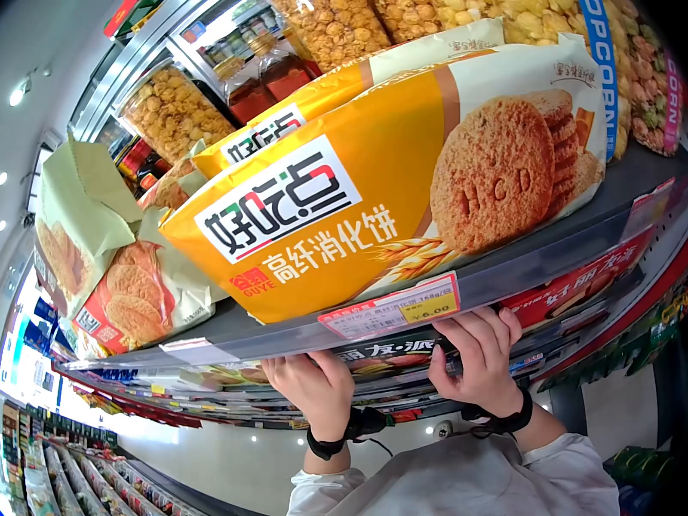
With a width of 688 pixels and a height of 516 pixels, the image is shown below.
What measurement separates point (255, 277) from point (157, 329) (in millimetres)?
157

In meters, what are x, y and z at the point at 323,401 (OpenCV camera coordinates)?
(-0.017, 0.135, 0.224)

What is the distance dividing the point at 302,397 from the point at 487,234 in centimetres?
21.0

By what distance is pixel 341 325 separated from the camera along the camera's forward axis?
13.9 cm

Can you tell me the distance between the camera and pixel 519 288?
4.87 inches

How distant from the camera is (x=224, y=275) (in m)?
0.115

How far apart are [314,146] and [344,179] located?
15mm

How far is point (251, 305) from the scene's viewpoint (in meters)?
0.134

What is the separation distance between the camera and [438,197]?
0.308 ft

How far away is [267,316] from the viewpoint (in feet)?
0.453

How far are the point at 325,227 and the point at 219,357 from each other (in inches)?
6.20

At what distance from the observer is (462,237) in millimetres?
107

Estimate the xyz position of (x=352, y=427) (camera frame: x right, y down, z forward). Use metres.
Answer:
(0.014, 0.207, 0.277)

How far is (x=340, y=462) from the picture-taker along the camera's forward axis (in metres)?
0.307

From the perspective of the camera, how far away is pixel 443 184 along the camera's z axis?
0.090 metres

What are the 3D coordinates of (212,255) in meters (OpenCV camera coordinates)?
(-0.058, -0.001, 0.107)

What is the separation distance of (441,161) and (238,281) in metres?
0.101
